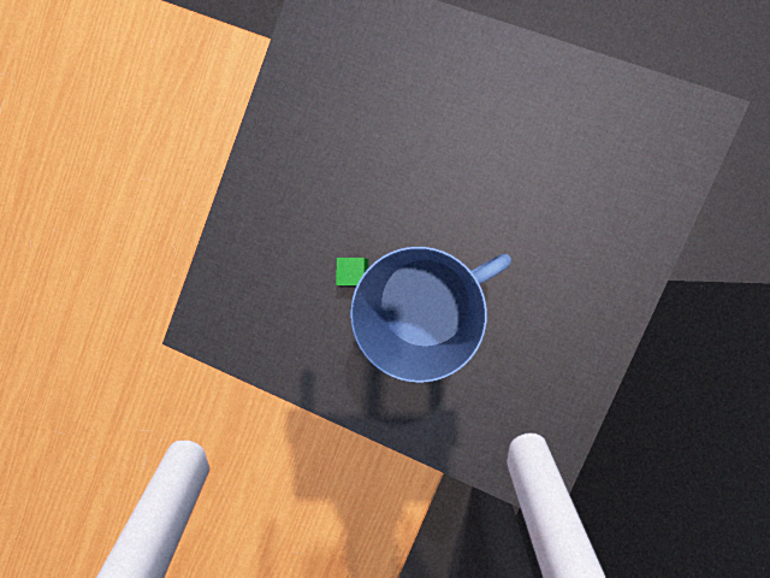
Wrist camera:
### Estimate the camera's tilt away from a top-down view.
About 8°

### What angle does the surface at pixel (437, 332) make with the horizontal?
About 0°

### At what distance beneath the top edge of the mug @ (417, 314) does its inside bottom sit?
About 11.3 cm

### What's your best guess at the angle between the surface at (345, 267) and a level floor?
About 0°

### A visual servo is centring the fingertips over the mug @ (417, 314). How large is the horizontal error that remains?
About 3.4 cm

